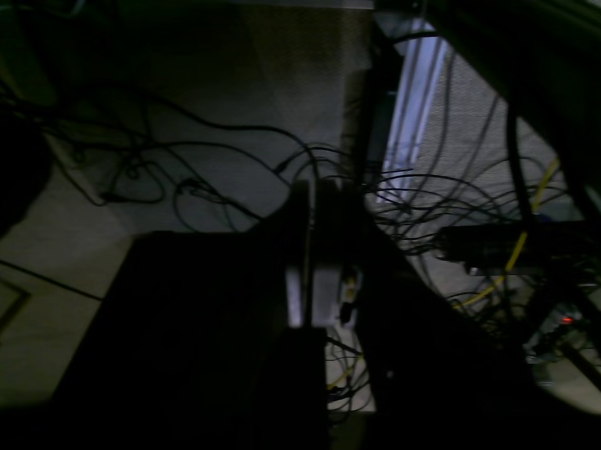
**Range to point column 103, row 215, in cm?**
It's roughly 91.8 cm from the lens.

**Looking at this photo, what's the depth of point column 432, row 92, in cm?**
The camera is 59.5 cm from point column 432, row 92.

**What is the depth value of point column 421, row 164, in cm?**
Depth: 70.5 cm.

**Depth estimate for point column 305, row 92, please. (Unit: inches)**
That's 25.3 in.

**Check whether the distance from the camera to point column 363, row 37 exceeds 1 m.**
No.

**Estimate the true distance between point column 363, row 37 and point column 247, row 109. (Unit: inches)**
The distance is about 9.9 in.

